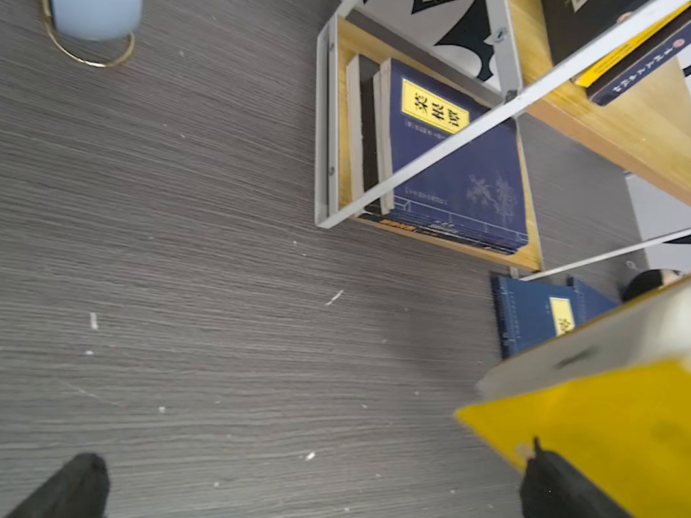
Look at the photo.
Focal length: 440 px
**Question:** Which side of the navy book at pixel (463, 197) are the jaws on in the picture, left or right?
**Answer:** left

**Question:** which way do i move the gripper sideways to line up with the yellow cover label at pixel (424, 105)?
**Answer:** right

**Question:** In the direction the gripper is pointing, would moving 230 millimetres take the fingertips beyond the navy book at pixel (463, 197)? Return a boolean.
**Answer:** false

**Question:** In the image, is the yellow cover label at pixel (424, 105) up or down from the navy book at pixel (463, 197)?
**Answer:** up

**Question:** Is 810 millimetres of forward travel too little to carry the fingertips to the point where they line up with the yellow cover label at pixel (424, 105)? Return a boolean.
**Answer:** false

